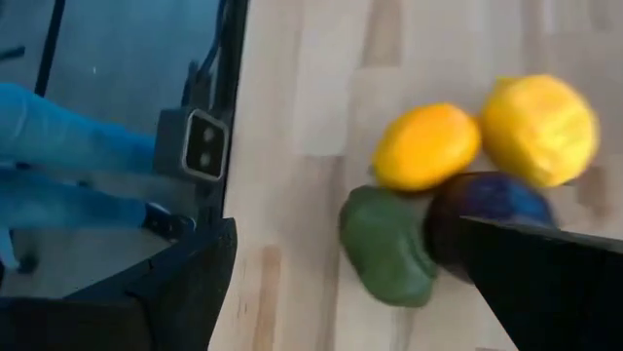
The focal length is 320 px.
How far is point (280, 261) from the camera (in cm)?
22.9
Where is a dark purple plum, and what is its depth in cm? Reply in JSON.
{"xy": [482, 195], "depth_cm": 16.4}
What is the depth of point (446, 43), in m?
0.230
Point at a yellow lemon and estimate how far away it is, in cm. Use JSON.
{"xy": [537, 128], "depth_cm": 16.8}
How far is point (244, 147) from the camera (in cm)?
25.2
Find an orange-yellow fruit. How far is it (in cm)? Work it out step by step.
Position in the image: (425, 146)
Opposite edges: (375, 176), (473, 118)
Size in pixels = sqrt((473 - 375)**2 + (176 - 118)**2) = 114 px
True size ~ 6.5 cm
Distance = focal length * true size / size in pixels = 320 * 6.5 / 114 = 18.2 cm
